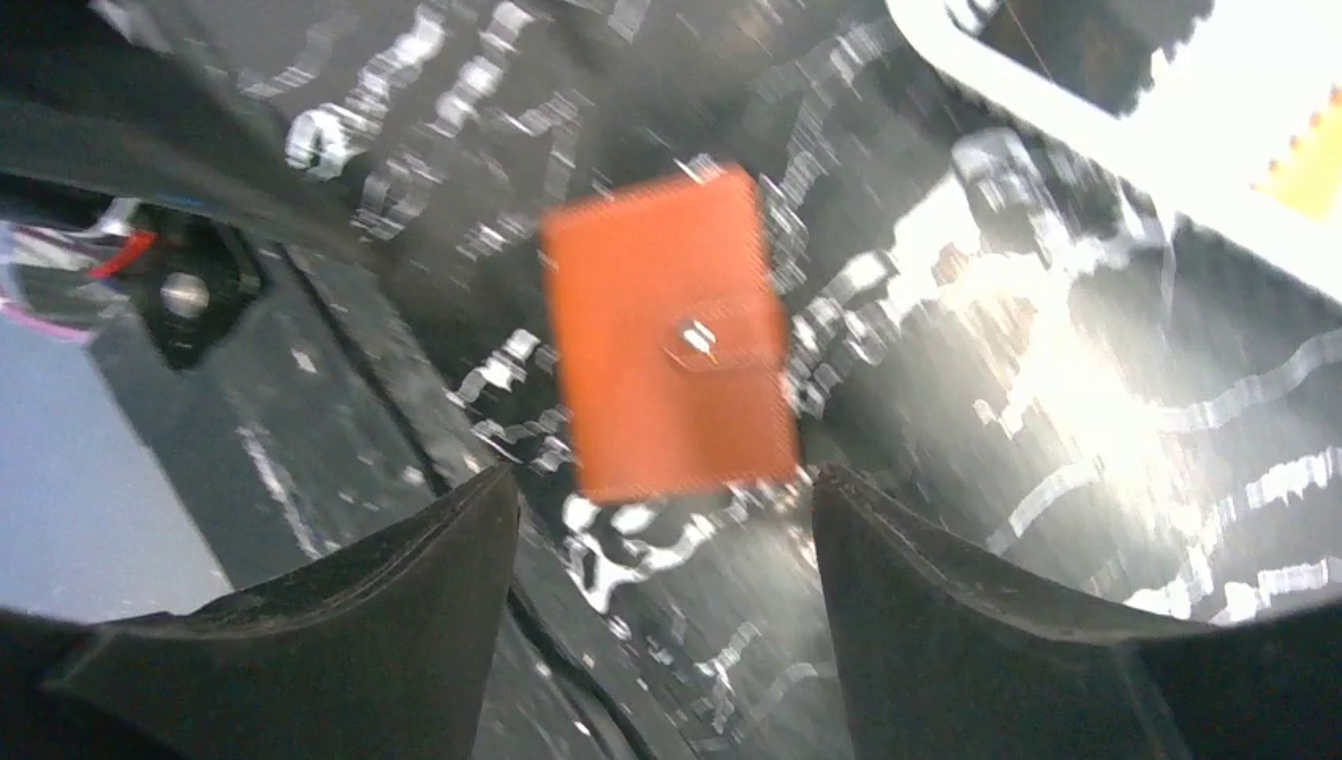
**Question:** Say the depth of the brown leather card holder.
(A) 11.9 centimeters
(B) 23.5 centimeters
(C) 16.7 centimeters
**Answer:** (B) 23.5 centimeters

**Question:** In this image, is the brown leather card holder narrower than 3 centimeters?
(A) Yes
(B) No
**Answer:** (B) No

